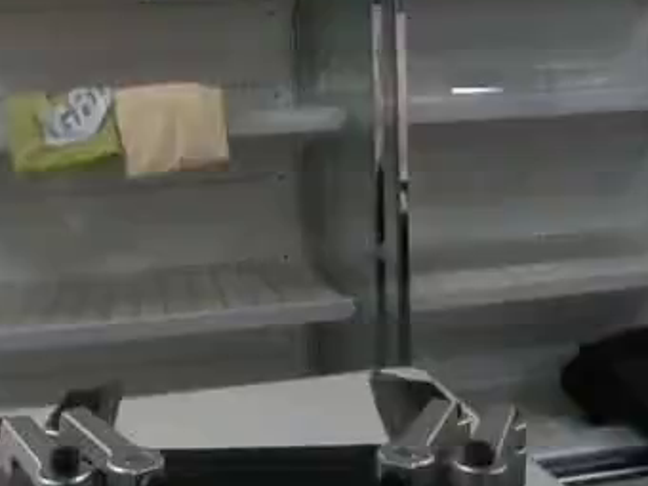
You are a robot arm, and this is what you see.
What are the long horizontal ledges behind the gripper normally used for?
Holding or displaying items

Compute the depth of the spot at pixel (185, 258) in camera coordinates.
The camera is 1.53 m from the spot at pixel (185, 258).

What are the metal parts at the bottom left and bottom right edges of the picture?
Gripper fingers or jaws

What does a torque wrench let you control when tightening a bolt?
How much torque is applied

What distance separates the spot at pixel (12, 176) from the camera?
1.39 m, roughly.

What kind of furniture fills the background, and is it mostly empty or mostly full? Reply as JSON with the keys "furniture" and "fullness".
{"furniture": "shelves", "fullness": "mostly empty"}

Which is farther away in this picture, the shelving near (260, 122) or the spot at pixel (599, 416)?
The spot at pixel (599, 416) is further away.

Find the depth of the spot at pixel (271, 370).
1.57 m, roughly.

